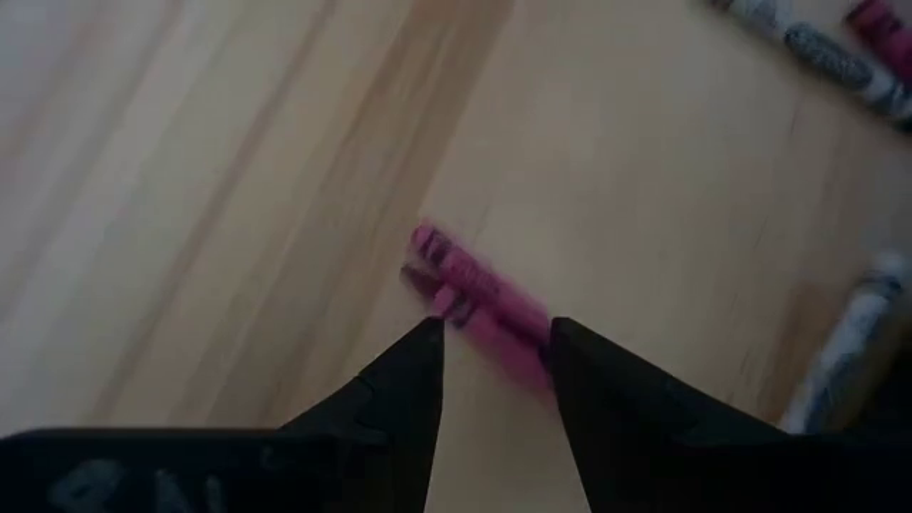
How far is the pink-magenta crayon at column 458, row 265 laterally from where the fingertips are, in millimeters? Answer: 10 mm to the left or so.
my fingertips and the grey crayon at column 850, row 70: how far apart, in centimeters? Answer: Close to 14.3 cm.
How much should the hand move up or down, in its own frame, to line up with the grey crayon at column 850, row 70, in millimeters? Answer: Go 62 mm up.
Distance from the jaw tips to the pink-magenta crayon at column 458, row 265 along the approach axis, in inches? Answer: Roughly 0.8 in.
